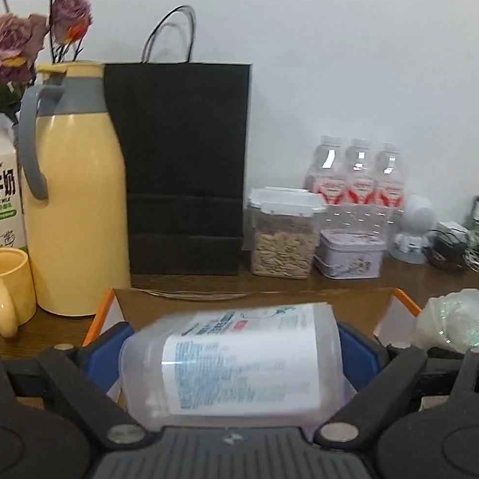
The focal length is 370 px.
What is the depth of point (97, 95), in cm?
39.5
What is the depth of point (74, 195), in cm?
38.4
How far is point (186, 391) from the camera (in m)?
0.115
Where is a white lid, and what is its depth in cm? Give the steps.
Pixel: (278, 200)
Edges: (249, 198), (325, 205)
Apparent size = √((325 − 249)² + (205 − 198)²) = 76 px
Real size ≈ 11.9 cm
Distance from the camera = focal length × real size ÷ apparent size = 370 × 11.9 ÷ 76 = 57.9 cm
